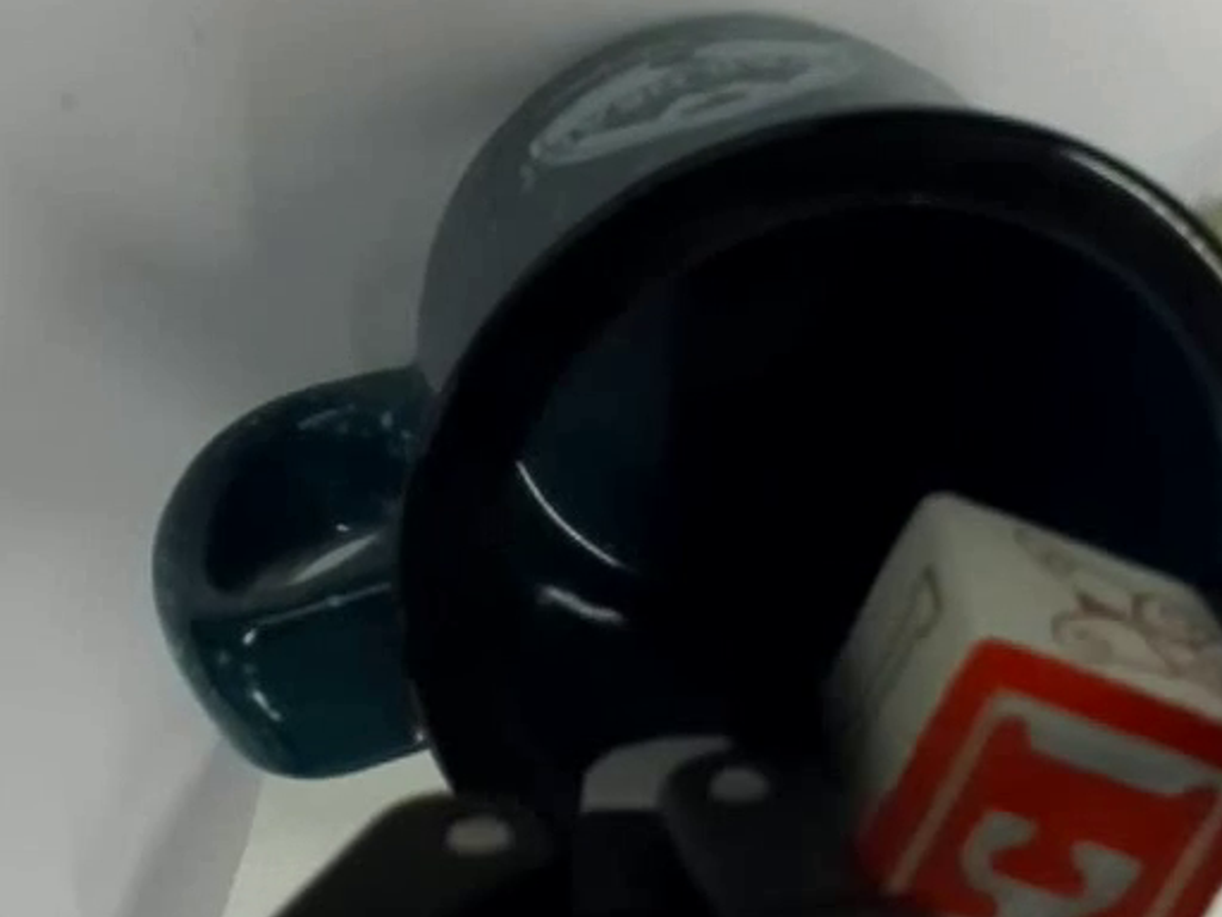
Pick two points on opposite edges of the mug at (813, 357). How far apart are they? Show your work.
Real size ≈ 12.8 cm
Endpoints: (156, 576), (1203, 228)
Apparent size = sqrt((1203 - 156)^2 + (576 - 228)^2) = 1103 px
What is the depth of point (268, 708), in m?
0.20
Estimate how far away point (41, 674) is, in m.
0.28
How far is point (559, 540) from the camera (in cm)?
19.9
